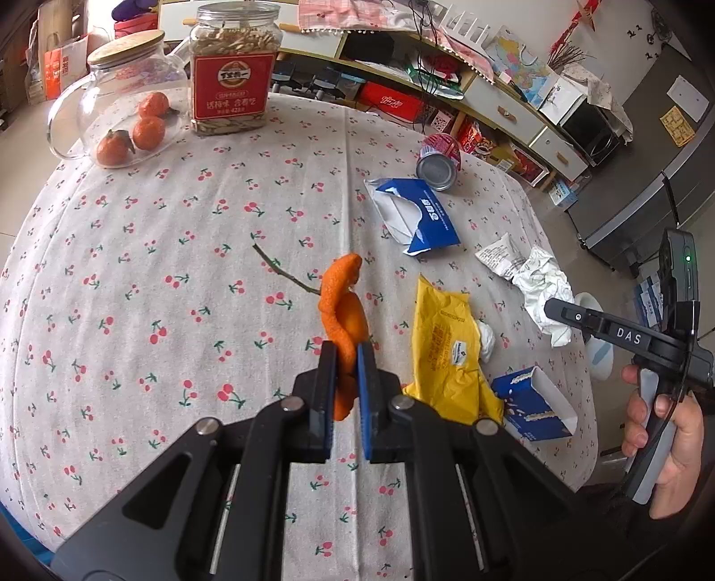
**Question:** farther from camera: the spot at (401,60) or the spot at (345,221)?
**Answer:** spot at (401,60)

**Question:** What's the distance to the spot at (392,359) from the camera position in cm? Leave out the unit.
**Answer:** 20.7

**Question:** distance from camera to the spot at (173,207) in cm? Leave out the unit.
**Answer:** 19.9

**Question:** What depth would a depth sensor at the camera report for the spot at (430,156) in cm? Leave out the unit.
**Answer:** 29.5

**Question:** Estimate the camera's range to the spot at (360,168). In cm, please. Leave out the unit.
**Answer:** 29.4

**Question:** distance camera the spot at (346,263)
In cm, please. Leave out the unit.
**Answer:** 11.4

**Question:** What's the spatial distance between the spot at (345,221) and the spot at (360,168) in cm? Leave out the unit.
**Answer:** 9.0

